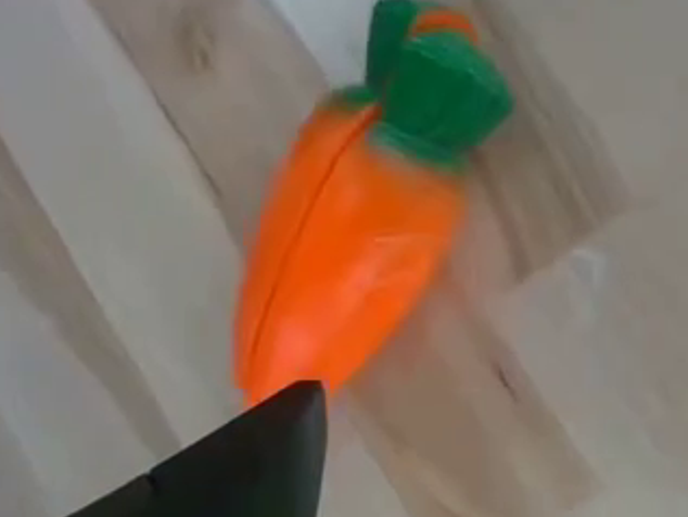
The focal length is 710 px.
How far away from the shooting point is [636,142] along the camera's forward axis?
5.91 inches

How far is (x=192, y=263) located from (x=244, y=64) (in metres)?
0.053

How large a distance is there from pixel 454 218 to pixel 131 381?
0.105 m

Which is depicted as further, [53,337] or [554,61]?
[53,337]

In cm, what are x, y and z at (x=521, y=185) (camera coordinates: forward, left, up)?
(16.0, -4.1, 1.7)

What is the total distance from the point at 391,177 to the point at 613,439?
7.7 cm

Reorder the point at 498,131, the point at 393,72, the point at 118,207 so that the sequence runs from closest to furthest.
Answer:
the point at 393,72
the point at 498,131
the point at 118,207

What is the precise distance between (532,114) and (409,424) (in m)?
0.079

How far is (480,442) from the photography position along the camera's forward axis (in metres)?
0.163

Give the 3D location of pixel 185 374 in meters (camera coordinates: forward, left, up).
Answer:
(0.196, 0.041, -0.031)

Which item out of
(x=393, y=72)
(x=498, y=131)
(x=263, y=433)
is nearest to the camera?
(x=263, y=433)

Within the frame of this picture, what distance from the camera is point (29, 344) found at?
0.714 feet

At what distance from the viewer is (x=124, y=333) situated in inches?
8.05

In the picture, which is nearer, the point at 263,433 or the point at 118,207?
the point at 263,433

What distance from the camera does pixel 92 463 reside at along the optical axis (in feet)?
0.683

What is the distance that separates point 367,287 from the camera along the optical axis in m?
0.147

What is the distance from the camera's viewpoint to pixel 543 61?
0.521 feet

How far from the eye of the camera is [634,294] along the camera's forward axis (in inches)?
5.89

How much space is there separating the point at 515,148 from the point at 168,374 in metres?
0.110

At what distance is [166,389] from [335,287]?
7.5 centimetres

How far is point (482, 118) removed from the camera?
144 millimetres

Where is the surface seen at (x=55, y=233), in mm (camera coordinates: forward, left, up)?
(214, 79, 7)

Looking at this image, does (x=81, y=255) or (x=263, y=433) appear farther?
(x=81, y=255)
